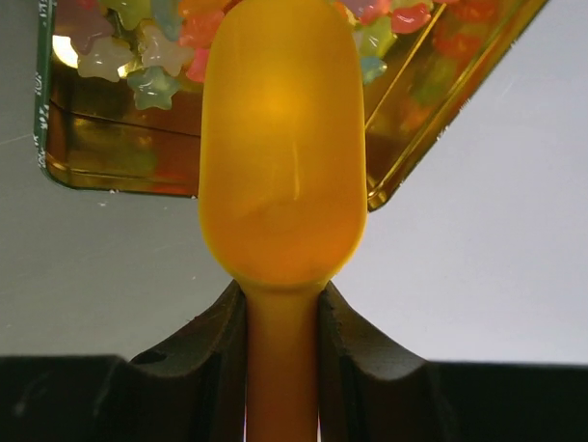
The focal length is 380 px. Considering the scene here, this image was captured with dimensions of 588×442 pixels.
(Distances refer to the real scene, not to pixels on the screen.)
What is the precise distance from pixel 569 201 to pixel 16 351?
0.547 meters

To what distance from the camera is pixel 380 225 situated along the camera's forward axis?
0.551m

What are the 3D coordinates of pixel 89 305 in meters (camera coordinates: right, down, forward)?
(-0.194, 0.080, 0.354)

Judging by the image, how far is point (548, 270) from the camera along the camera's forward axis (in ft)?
1.324

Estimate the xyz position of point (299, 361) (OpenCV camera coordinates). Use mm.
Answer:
(2, 44, 117)

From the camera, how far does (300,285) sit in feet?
0.390

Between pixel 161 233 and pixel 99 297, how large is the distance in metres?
0.093

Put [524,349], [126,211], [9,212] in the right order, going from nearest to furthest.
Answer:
1. [9,212]
2. [126,211]
3. [524,349]

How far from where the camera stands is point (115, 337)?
1.441 ft

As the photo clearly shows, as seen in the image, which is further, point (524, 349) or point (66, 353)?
point (524, 349)

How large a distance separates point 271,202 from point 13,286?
25.6 centimetres

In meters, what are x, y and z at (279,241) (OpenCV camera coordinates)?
(-0.005, 0.007, 0.123)

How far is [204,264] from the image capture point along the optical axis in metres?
0.436

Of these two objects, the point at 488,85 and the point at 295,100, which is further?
the point at 488,85

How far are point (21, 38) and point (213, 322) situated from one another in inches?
6.21

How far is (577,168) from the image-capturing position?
35.9cm

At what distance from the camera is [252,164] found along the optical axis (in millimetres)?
125

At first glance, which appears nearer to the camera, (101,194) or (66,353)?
(101,194)

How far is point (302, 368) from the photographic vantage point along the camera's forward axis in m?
0.117

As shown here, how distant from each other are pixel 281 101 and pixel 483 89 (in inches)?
14.13

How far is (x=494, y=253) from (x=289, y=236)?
0.399 metres

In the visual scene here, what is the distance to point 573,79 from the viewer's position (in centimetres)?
34.3

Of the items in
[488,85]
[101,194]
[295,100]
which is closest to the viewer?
[295,100]
